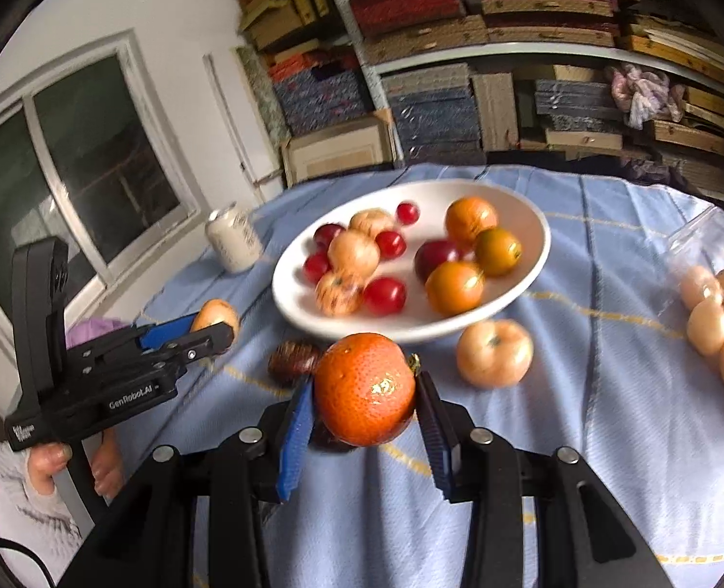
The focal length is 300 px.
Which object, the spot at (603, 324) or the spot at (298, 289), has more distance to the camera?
The spot at (298, 289)
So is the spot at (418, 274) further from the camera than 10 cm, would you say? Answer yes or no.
Yes
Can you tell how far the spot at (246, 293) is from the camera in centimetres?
33.3 cm
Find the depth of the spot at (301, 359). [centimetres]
20.5 cm
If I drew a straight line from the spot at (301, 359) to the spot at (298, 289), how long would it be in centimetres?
9.0 cm
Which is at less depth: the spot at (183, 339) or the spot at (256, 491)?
The spot at (256, 491)
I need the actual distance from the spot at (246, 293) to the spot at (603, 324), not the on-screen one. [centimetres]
35.5 cm
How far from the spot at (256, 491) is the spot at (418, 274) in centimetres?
19.2 cm
